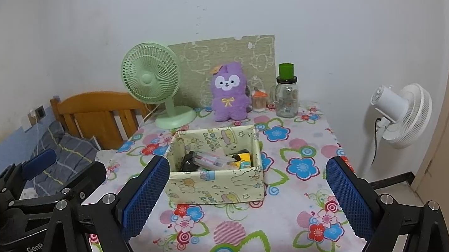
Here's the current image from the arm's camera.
Is the purple plush too wide relative to a 5cm gripper opening? (yes/no)
Answer: Yes
Which way must the purple plush move to reach the white fan, left or right?
Answer: Right
